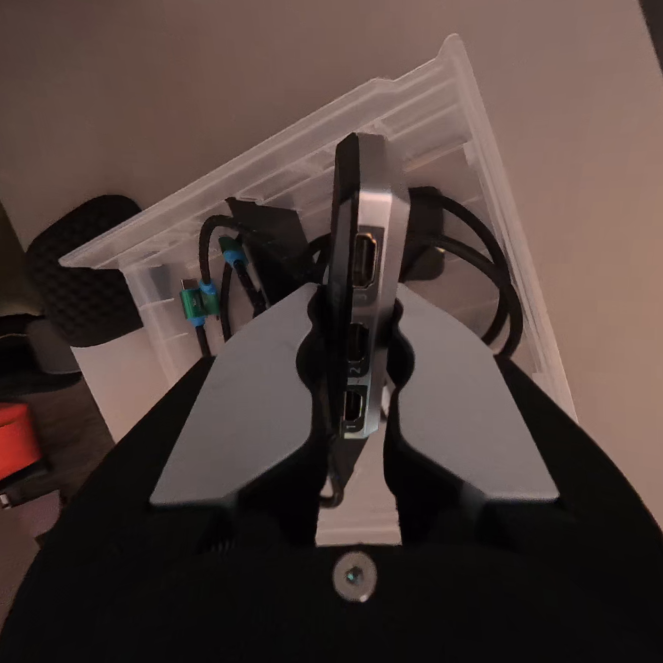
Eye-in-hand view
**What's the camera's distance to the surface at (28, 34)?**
14.4 inches

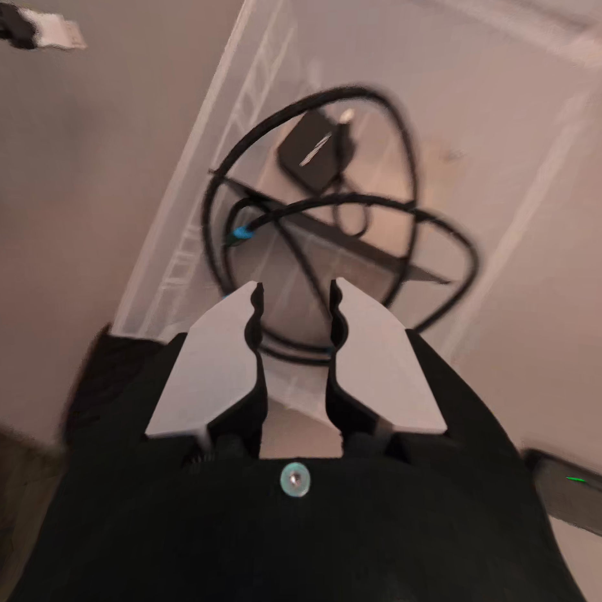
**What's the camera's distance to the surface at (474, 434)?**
2.4 inches

